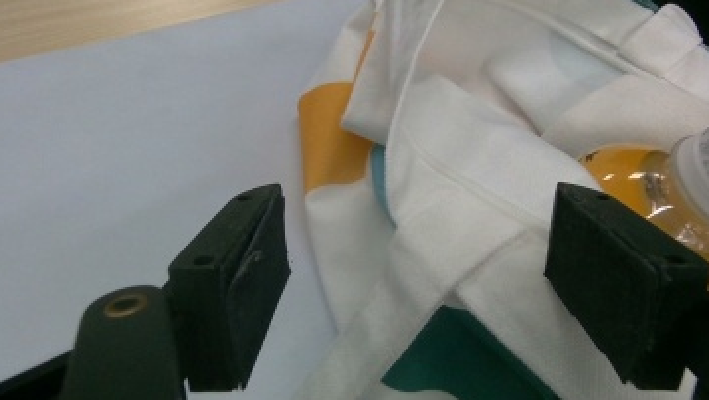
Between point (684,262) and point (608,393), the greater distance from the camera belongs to point (608,393).
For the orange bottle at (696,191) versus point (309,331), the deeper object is point (309,331).
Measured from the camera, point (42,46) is 28.3 centimetres away.
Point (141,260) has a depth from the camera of 22.0 centimetres.
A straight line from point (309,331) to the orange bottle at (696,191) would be 17.5 centimetres long.
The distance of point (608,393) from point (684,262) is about 3.7 centimetres.
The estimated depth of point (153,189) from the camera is 23.6 centimetres.
